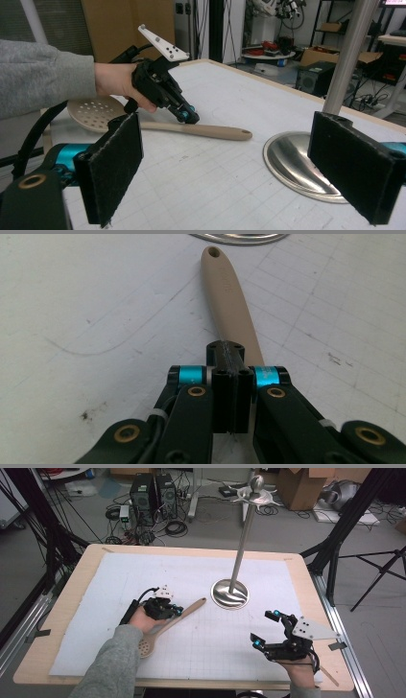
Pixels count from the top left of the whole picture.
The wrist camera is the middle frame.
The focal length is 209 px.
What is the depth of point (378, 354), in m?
0.138
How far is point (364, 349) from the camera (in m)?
0.139
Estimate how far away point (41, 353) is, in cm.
11.7
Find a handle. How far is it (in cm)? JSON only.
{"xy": [225, 286], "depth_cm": 12.4}
